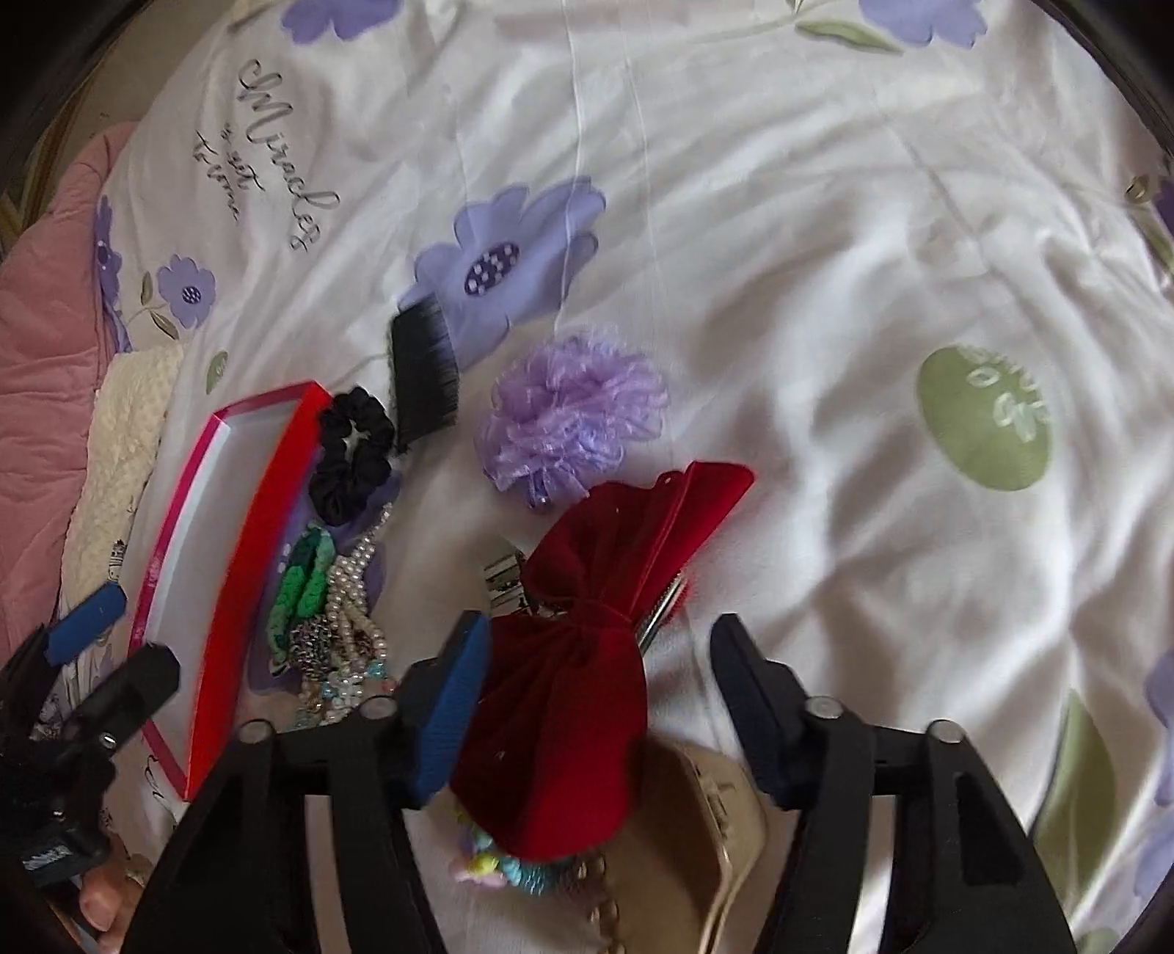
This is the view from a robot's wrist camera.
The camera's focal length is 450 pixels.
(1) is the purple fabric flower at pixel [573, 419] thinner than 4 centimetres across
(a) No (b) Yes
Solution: (a)
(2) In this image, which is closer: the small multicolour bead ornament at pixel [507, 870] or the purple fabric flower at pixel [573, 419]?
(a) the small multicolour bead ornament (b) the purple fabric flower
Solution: (a)
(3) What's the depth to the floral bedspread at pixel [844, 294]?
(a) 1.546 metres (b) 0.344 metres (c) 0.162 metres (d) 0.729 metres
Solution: (c)
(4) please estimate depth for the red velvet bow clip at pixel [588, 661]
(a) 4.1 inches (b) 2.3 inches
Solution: (a)
